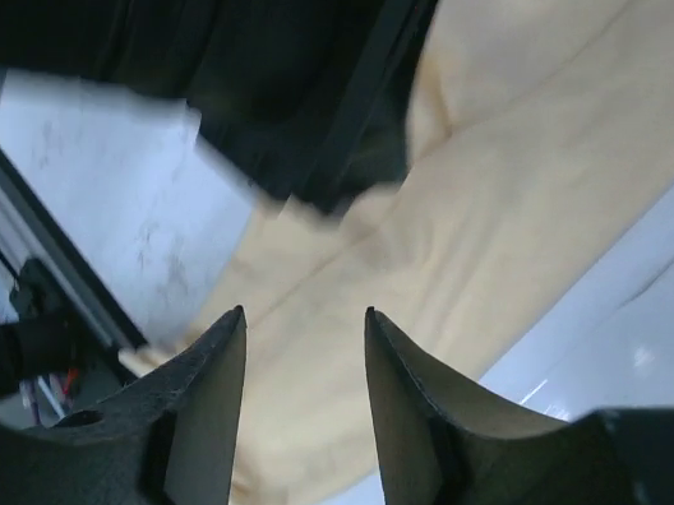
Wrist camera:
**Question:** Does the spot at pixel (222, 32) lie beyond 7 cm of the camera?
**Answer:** yep

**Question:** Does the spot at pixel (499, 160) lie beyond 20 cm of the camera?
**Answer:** yep

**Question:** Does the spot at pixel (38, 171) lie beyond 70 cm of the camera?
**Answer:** nope

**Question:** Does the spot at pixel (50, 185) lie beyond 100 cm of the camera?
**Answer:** nope

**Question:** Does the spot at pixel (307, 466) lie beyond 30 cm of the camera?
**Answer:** yep

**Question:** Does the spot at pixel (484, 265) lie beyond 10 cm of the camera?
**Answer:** yep

